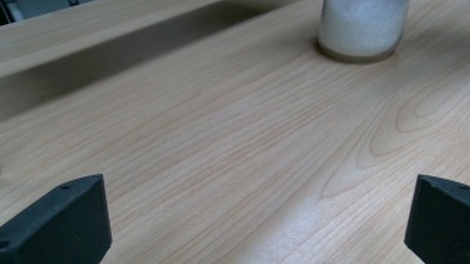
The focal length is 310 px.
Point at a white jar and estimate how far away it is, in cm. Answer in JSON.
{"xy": [362, 26], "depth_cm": 18.4}
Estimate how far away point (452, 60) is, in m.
0.198
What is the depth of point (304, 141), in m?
0.148
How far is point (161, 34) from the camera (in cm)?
26.0
